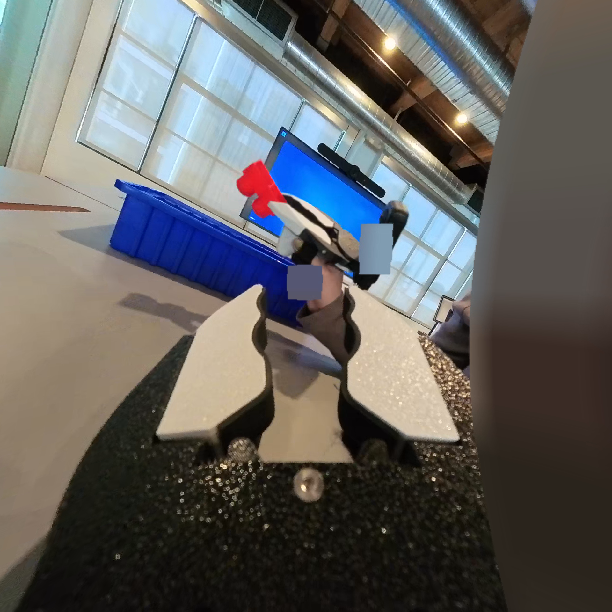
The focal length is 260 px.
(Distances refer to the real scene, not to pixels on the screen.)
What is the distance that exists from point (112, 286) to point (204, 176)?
4076 millimetres

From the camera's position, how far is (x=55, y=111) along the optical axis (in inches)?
118.22

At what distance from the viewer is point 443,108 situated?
3148 millimetres

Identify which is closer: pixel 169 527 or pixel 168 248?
pixel 169 527

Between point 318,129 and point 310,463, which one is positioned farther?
point 318,129

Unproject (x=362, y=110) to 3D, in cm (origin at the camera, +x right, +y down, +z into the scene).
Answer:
(70.6, -245.9, 322.4)

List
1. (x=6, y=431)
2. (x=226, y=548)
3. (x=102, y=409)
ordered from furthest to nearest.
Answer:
(x=102, y=409) → (x=6, y=431) → (x=226, y=548)

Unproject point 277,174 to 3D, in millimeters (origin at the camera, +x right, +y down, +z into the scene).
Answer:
(-297, -1368, 2672)

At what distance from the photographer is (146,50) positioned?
3160 millimetres

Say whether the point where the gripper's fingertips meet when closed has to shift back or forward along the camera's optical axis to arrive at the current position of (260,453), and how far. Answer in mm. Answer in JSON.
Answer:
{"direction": "forward", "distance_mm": 37}

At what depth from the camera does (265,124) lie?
3707 millimetres

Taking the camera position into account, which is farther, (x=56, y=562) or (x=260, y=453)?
(x=260, y=453)

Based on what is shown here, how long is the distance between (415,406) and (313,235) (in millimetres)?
277

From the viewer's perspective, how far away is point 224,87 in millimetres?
3466

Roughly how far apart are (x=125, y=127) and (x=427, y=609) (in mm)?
4676

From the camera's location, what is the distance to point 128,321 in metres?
0.25

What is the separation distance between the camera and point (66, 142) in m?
3.14

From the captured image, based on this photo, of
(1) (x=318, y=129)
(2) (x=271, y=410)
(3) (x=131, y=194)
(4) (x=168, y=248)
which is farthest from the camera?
(1) (x=318, y=129)

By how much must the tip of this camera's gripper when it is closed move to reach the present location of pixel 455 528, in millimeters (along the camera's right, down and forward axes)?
(26, 47, -100)

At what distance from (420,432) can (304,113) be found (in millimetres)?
4699

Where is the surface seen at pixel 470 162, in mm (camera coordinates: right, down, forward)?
(2363, -2052, 3678)

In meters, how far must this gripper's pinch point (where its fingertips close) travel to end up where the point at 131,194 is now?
0.38

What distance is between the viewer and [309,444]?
21.6 centimetres

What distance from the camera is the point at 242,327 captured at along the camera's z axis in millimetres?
97

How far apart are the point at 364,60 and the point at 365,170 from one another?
1265 millimetres

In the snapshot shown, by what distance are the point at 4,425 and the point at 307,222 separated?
298mm

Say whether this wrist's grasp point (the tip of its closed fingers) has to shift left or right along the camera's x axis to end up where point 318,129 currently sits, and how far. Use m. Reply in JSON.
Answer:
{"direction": "right", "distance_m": 0.186}
